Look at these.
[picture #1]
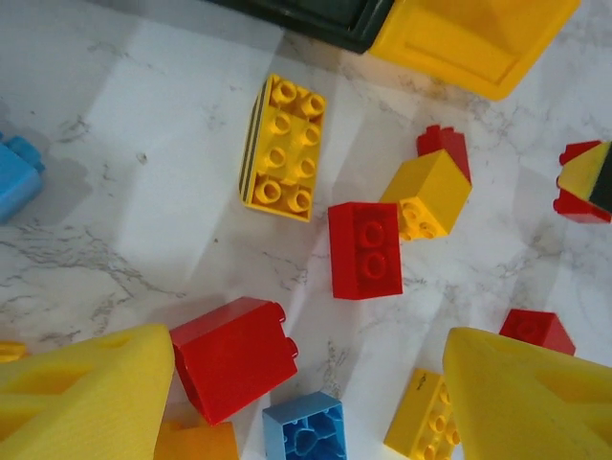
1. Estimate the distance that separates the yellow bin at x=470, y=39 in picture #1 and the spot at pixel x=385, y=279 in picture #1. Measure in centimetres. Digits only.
14.5
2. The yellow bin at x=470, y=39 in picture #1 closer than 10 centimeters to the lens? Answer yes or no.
No
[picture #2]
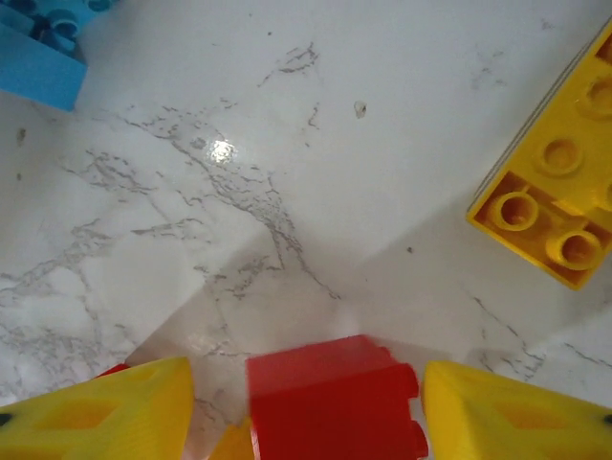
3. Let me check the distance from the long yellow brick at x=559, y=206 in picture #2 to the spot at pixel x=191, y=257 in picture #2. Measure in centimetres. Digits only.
11.3
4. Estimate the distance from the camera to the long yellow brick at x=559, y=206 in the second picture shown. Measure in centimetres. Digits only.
9.2
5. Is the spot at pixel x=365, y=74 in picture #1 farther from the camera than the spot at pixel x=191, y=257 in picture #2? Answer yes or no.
Yes
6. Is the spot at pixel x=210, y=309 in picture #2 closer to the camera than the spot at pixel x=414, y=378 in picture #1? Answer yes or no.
Yes
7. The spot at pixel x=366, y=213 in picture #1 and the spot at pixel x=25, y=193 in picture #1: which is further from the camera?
spot at pixel x=366, y=213 in picture #1
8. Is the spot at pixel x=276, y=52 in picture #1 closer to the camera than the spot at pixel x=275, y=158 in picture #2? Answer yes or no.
No
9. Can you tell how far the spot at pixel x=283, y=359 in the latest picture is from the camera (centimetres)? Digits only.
12.0
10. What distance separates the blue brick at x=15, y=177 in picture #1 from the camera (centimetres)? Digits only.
10.9
